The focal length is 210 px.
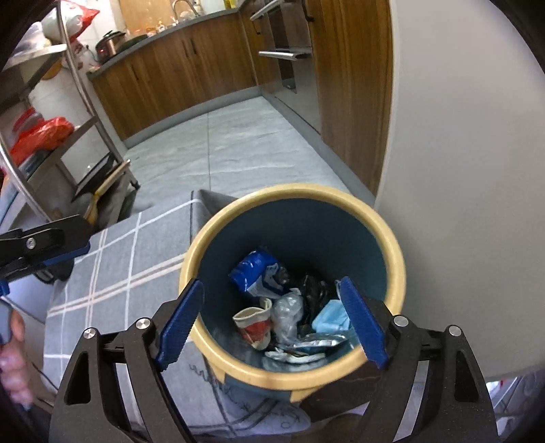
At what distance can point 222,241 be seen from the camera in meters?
0.296

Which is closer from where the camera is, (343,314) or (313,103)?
(343,314)

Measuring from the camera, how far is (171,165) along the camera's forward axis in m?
0.984

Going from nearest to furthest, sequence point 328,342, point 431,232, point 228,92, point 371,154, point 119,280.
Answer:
point 431,232 < point 328,342 < point 119,280 < point 371,154 < point 228,92

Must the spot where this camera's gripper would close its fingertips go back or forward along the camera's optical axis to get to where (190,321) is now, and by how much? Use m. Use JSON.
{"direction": "back", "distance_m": 0.042}

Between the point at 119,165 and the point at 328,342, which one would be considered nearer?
the point at 328,342

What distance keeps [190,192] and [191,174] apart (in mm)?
549

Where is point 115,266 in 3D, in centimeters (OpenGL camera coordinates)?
(-30.4, -8.0, -31.6)

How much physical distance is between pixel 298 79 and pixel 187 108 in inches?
44.09

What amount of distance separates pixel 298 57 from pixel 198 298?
0.686m

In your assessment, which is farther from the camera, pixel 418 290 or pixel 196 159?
pixel 196 159

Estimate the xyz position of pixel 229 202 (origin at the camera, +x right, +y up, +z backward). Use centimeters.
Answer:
(-9.3, 4.9, -43.6)

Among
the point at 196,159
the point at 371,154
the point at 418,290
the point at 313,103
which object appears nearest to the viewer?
the point at 418,290

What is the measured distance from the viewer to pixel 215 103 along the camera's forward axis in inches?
54.86

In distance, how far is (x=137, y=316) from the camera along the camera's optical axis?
24.5 cm

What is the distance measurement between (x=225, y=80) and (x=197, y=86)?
21.5 centimetres

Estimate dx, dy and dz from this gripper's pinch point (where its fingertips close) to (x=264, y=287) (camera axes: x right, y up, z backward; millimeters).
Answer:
(-15, -65, -206)

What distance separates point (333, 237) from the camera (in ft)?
1.028

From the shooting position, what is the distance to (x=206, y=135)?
3.719ft

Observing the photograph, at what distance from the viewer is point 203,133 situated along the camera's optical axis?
3.810ft

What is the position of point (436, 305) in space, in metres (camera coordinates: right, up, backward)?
(0.202, -0.099, -0.186)

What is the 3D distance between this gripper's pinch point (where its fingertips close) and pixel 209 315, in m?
0.153

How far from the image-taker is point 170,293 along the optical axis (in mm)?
261

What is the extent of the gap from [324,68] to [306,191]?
407 mm

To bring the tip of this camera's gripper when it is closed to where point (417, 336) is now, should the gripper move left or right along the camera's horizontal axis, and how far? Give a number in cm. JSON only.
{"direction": "right", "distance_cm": 5.4}

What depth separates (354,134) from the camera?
453 millimetres

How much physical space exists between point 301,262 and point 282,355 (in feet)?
0.565
